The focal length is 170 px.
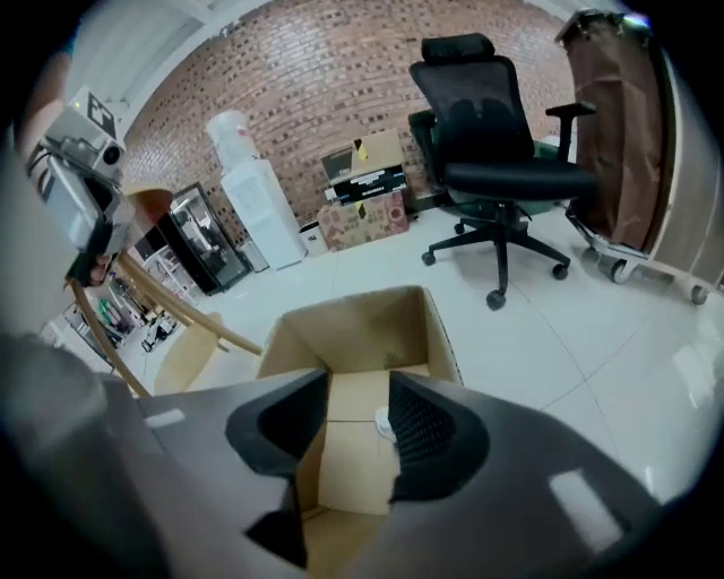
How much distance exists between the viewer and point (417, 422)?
7.7 cm

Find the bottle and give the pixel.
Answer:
(382,424)

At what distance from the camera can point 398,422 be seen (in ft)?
0.317
